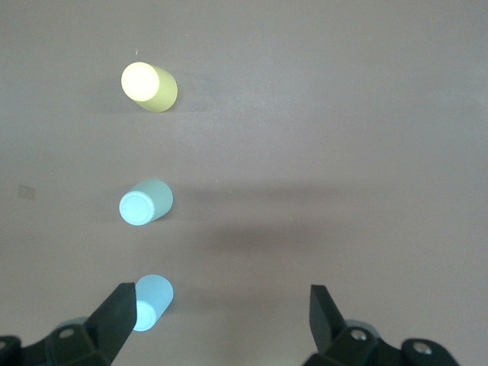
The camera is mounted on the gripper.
How far laterally do the gripper fingers have to travel to be aligned with the mint cup seen at <148, 201>?
Answer:
Left 14 centimeters.
How far should the end effector advance along its axis to be level with the mint cup seen at <148, 201>?
Answer:
About 30 centimeters.
Give the up/down error between the gripper's forward axis and the yellow cup seen at <149, 85>, measured in the wrist camera view.
Answer:
Up 17 centimeters.
